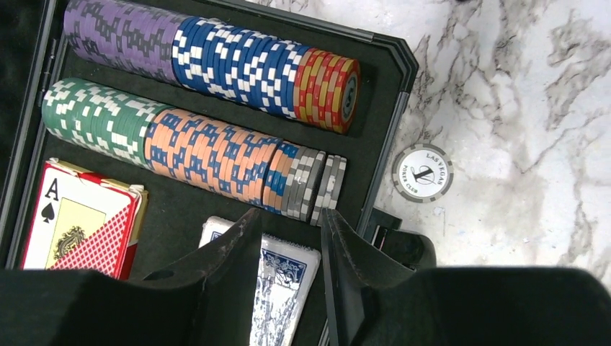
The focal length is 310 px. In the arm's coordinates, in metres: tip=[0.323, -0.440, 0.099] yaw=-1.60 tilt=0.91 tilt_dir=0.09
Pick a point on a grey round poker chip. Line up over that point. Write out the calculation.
Grey round poker chip: pixel (423, 167)
Where the gripper would land: (296, 214)
Gap right in the image ≈ 0.076 m
Gap up in the image ≈ 0.026 m
Image right, in the arm's axes = (cos(yaw), sin(yaw)) = (cos(-1.60), sin(-1.60)) = (-0.029, -1.000)
Image up, in the arm's axes = (-sin(yaw), cos(yaw)) = (1.000, -0.029)
Move = gap right × image right + gap up × image up = 0.076 × (-0.029, -1.000) + 0.026 × (1.000, -0.029) = (0.024, -0.077) m
Target = tip + move = (0.323, -0.440) + (0.024, -0.077) = (0.347, -0.517) m
Length of the move = √(0.024² + (-0.077)²) = 0.081 m
Lined up already (within 0.02 m)? 0.081 ≥ 0.02, so no
